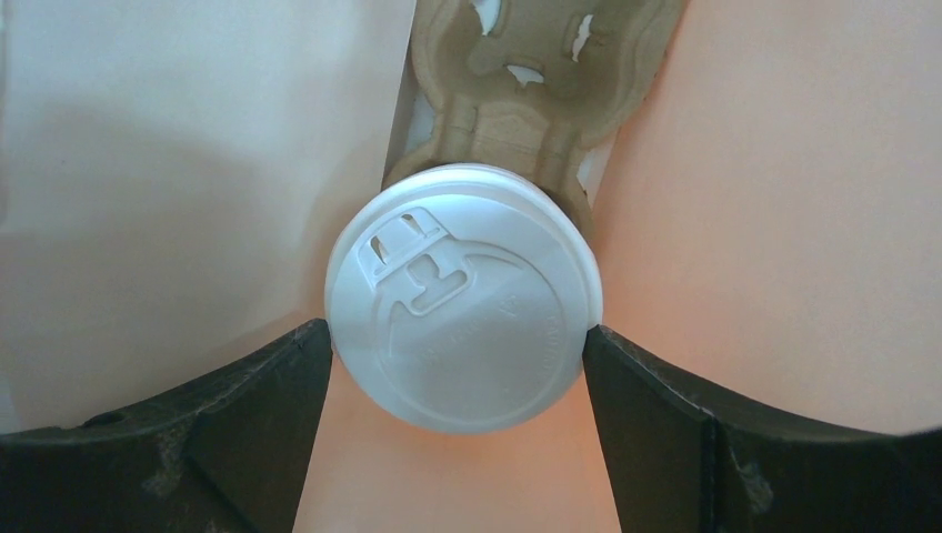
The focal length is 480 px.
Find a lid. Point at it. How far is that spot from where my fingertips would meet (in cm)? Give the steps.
Where the fingertips would meet: at (455, 330), depth ~ 14.9 cm
Lid: at (462, 304), depth ~ 13.2 cm
Forward = object depth - fingertip depth = 13.2 - 14.9 = -1.7 cm
Right of the fingertips ~ 0.2 cm
Down from the fingertips ~ -0.9 cm
Total distance = sqrt(forward**2 + right**2 + down**2) = sqrt((-1.7)**2 + 0.2**2 + (-0.9)**2) = 1.9 cm
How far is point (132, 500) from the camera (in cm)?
6.0
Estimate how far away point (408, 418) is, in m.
0.143
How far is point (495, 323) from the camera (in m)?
0.134
